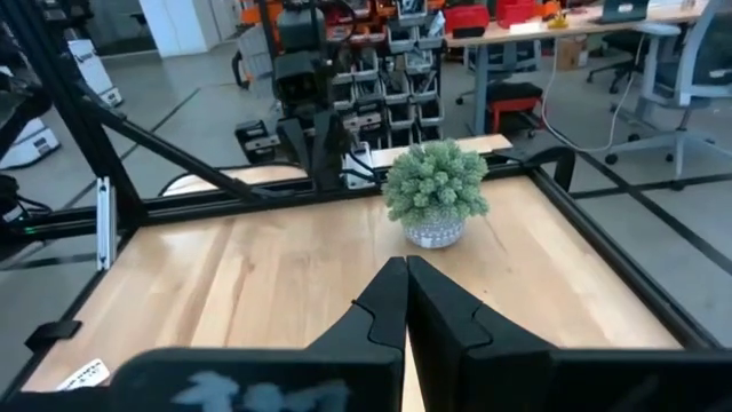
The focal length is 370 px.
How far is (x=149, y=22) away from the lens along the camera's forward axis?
439.3cm

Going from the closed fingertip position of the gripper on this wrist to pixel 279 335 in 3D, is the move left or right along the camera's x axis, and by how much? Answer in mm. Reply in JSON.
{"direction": "left", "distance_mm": 115}

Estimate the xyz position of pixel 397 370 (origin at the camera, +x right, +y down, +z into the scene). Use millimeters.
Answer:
(3, 16, 36)

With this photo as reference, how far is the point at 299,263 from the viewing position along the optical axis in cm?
53.5

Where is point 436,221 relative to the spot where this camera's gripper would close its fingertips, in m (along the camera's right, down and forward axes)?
(0.079, 0.000, 0.375)

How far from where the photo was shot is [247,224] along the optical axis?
0.631 metres

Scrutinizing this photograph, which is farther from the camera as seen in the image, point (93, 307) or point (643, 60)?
point (643, 60)

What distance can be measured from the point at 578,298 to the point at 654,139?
7.144 ft

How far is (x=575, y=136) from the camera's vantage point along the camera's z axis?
7.975 ft

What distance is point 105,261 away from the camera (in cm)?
57.9

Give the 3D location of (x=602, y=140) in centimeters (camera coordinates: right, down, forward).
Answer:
(151.2, -43.1, 236.2)

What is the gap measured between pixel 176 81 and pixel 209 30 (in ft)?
2.690

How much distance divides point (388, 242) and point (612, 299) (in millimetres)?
289

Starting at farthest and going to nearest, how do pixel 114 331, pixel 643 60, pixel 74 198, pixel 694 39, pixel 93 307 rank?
pixel 74 198, pixel 643 60, pixel 694 39, pixel 93 307, pixel 114 331

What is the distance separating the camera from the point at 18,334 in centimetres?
153.4

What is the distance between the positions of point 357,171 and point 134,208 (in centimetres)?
39.8

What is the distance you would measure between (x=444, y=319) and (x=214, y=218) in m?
0.659

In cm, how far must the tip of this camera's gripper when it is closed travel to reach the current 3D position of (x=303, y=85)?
36.9

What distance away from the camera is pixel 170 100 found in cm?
382.0

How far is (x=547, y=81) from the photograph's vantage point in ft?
9.590

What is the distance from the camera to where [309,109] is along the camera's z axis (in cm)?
43.9

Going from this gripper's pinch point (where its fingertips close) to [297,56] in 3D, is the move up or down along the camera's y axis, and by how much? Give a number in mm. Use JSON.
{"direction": "up", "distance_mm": 189}

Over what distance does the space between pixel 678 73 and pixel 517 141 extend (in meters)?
0.896

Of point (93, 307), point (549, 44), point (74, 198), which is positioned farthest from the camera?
point (549, 44)

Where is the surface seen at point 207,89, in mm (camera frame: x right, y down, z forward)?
(-1852, -1355, 4246)

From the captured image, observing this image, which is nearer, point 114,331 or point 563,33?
point 114,331

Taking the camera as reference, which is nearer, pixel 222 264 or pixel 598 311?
pixel 598 311
